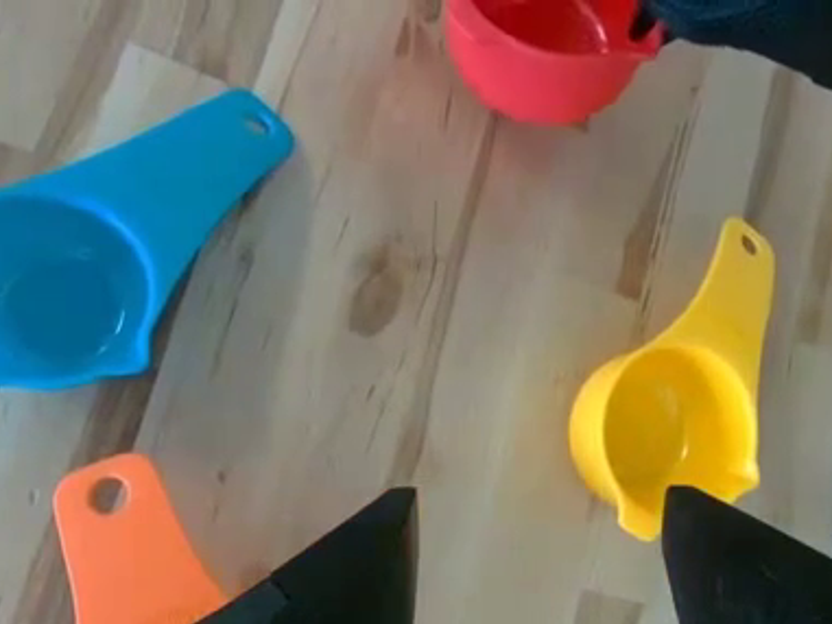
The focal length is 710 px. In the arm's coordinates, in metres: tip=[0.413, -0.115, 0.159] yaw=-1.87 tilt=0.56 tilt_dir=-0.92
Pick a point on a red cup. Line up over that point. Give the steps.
Red cup: at (560, 73)
Where the gripper would land: (360, 491)
Error right in the image ≈ 0.054 m
Error up in the image ≈ 0.141 m
Image right, in the arm's axes = (cos(yaw), sin(yaw)) = (cos(-1.87), sin(-1.87)) = (-0.295, -0.956)
Image up, in the arm's axes = (-sin(yaw), cos(yaw)) = (0.956, -0.295)
Move = error right × image right + error up × image up = 0.054 × (-0.295, -0.956) + 0.141 × (0.956, -0.295) = (0.119, -0.093) m
Goal = tip + move = (0.413, -0.115) + (0.119, -0.093) = (0.532, -0.208) m
Distance to move = √(0.119² + (-0.093)²) = 0.151 m
Lined up already (within 0.02 m)? 0.151 ≥ 0.02, so no
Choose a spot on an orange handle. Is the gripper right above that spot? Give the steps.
Orange handle: at (147, 592)
Where the gripper would land: (360, 491)
Error right in the image ≈ -0.068 m
Error up in the image ≈ -0.026 m
Image right, in the arm's axes = (cos(yaw), sin(yaw)) = (cos(-1.87), sin(-1.87)) = (-0.295, -0.956)
Image up, in the arm's axes = (-sin(yaw), cos(yaw)) = (0.956, -0.295)
Move = error right × image right + error up × image up = -0.068 × (-0.295, -0.956) + (-0.026) × (0.956, -0.295) = (-0.005, 0.073) m
Goal = tip + move = (0.413, -0.115) + (-0.005, 0.073) = (0.408, -0.042) m
Distance to move = √((-0.005)² + 0.073²) = 0.073 m
Lined up (within 0.02 m)? 0.073 ≥ 0.02, so no
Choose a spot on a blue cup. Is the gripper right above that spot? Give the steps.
Blue cup: at (60, 254)
Where the gripper would land: (360, 491)
Error right in the image ≈ -0.100 m
Error up in the image ≈ 0.076 m
Image right, in the arm's axes = (cos(yaw), sin(yaw)) = (cos(-1.87), sin(-1.87)) = (-0.295, -0.956)
Image up, in the arm's axes = (-sin(yaw), cos(yaw)) = (0.956, -0.295)
Move = error right × image right + error up × image up = -0.100 × (-0.295, -0.956) + 0.076 × (0.956, -0.295) = (0.102, 0.073) m
Goal = tip + move = (0.413, -0.115) + (0.102, 0.073) = (0.515, -0.042) m
Distance to move = √(0.102² + 0.073²) = 0.125 m
Lined up (within 0.02 m)? 0.125 ≥ 0.02, so no
